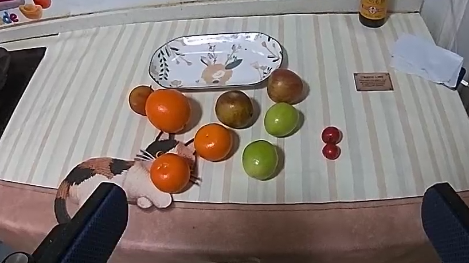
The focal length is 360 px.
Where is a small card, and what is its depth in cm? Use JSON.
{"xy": [373, 80], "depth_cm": 67.3}
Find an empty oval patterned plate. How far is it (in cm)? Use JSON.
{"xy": [168, 62], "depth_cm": 72.4}
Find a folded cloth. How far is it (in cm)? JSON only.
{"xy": [426, 56], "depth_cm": 68.3}
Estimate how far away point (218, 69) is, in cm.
70.4
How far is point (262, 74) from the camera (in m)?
0.686
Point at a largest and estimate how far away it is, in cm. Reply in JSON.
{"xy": [167, 109], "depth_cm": 57.7}
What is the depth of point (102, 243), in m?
0.090
